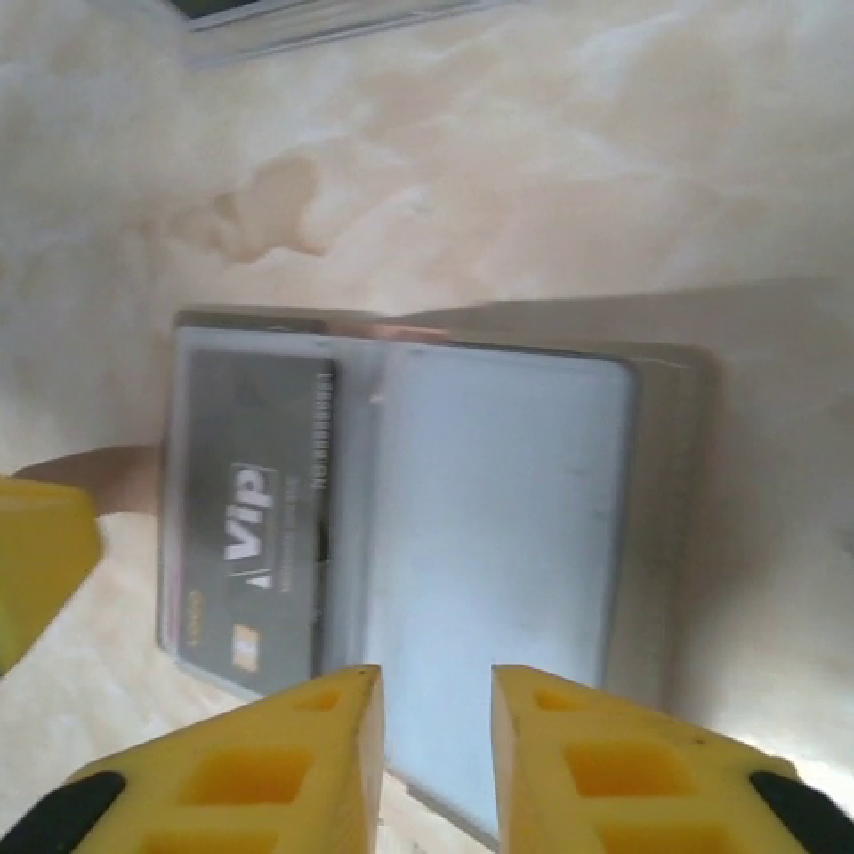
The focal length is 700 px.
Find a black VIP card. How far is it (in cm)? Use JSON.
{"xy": [258, 436], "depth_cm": 17.9}
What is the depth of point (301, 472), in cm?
17.1
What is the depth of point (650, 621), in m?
0.134
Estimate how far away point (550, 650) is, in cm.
13.0
